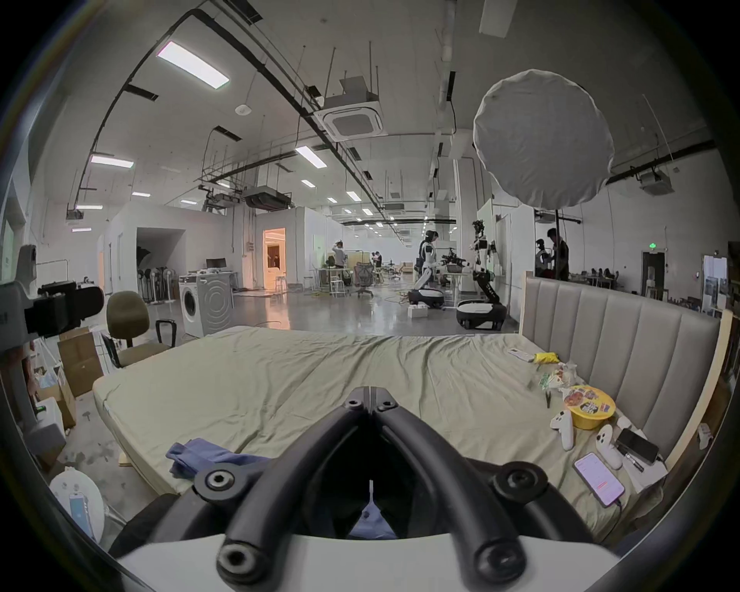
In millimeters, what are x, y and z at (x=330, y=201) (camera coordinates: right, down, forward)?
(-1547, -3719, 7977)

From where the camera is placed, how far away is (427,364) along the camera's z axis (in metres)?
0.86

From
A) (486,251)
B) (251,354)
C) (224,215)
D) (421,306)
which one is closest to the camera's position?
(251,354)

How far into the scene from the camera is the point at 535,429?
1.308 feet

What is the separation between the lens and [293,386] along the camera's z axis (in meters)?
0.69

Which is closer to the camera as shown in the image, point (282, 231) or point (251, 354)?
point (251, 354)

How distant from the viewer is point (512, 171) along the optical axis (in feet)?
3.14

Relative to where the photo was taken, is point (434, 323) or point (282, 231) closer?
point (434, 323)

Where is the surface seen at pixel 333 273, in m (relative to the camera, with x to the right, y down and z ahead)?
(-1.153, -0.711, 6.841)

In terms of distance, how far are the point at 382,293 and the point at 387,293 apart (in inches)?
6.07

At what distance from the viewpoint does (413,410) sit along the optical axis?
0.57 m

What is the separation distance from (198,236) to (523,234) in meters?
8.77

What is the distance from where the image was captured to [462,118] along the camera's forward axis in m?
4.46

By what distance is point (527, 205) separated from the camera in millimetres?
1050

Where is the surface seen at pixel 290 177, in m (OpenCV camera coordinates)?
(-3.052, -4.521, 7.220)

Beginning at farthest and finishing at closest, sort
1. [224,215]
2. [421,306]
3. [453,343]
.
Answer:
[224,215]
[421,306]
[453,343]

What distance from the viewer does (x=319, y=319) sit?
375.8 cm

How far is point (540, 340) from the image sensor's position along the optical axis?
0.89m

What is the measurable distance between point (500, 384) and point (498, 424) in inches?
8.85

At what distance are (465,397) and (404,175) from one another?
8642mm

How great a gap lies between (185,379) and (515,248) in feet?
13.01

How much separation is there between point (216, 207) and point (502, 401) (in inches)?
354.37

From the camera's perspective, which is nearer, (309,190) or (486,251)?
(486,251)
